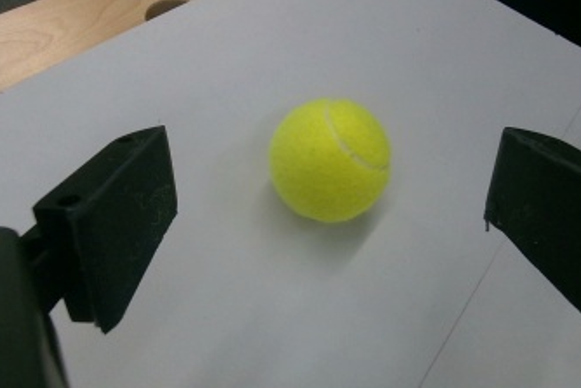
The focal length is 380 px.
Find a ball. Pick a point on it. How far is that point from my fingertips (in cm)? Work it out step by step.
Where the fingertips would meet: pixel (324, 162), depth ≈ 10.8 cm
Ball: pixel (331, 159), depth ≈ 17.7 cm
Ahead = object depth - fingertip depth = 17.7 - 10.8 = 6.9 cm
Right of the fingertips ≈ 0.6 cm
Down from the fingertips ≈ -0.5 cm
Distance = √(ahead² + right² + down²) = √(6.9² + 0.6² + (-0.5)²) = 6.9 cm
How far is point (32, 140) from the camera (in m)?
0.224
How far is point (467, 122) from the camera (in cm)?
29.0
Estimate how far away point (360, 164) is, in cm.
18.0
